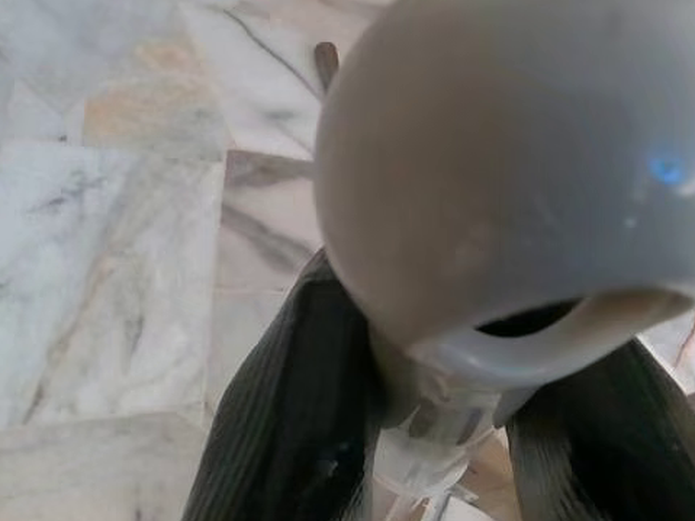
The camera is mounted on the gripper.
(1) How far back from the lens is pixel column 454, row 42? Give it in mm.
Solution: 59 millimeters
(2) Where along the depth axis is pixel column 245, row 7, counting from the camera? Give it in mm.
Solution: 1088 millimeters
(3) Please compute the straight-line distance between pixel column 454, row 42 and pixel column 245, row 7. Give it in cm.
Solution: 114.1 centimeters
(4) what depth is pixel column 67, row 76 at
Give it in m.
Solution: 0.919 meters
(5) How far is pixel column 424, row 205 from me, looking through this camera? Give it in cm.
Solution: 6.3 centimeters
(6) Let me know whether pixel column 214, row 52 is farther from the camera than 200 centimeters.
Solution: No
